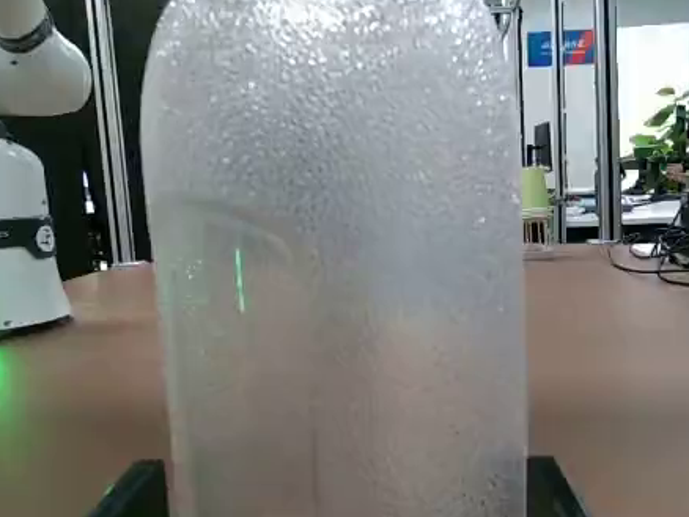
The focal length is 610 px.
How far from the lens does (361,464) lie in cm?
12.3

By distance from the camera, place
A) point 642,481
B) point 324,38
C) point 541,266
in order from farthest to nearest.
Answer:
point 541,266 → point 642,481 → point 324,38

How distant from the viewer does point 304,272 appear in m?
0.12

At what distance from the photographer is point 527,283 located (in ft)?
3.12

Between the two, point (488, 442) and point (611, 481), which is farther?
point (611, 481)

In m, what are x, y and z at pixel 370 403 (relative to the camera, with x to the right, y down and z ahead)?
(0.005, 0.029, 0.121)

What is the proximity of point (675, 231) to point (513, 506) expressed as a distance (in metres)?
1.16

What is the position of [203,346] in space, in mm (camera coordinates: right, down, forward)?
(-29, 18, 127)

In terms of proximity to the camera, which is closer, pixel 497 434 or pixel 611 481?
pixel 497 434

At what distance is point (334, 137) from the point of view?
0.374 ft

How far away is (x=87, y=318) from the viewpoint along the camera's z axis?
3.003 ft

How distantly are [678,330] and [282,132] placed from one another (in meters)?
0.64

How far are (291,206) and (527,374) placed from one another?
46.3 cm

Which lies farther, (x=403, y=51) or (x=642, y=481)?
(x=642, y=481)

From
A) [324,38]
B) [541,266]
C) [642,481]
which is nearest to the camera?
[324,38]

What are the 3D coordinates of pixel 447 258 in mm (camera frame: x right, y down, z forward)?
(21, 0, 122)

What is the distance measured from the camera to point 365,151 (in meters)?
0.12

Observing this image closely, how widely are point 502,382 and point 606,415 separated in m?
0.35

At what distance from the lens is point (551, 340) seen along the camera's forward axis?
2.074 ft

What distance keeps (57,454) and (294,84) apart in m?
0.41

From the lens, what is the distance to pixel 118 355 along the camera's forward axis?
69.1 cm

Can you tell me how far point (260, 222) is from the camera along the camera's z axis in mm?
118

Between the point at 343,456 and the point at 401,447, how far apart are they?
1.2 cm
